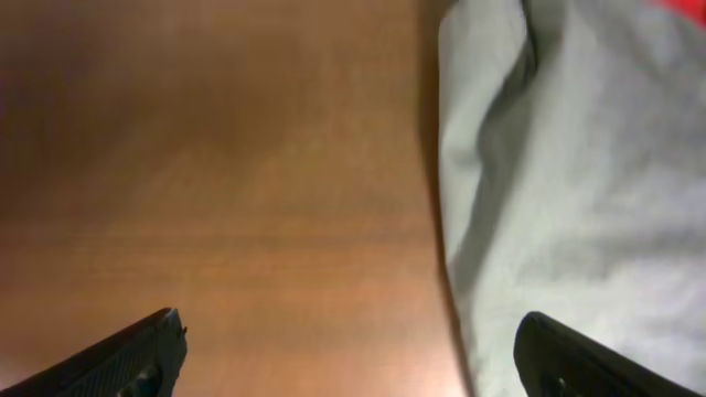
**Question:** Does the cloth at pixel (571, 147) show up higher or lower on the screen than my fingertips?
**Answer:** higher

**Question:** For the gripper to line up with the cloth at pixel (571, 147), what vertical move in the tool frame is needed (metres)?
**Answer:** 0.006m up

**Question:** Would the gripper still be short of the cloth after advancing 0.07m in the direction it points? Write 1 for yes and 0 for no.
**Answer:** 1

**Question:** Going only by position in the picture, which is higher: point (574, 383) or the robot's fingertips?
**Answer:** the robot's fingertips

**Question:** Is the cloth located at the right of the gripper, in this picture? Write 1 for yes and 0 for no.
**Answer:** 1

